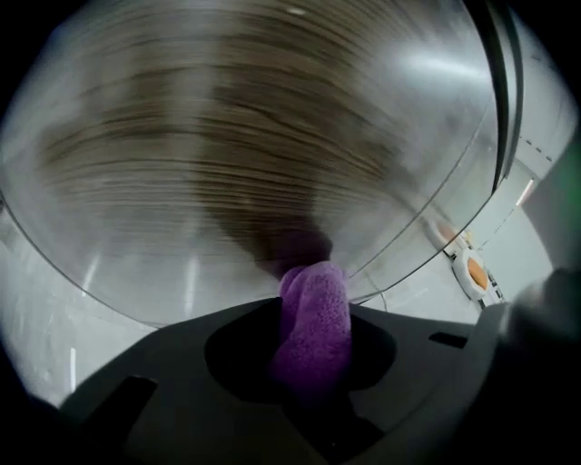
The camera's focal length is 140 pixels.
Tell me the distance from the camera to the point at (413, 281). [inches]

34.3

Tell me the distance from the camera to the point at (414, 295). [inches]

29.9

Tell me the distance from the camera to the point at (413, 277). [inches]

35.7

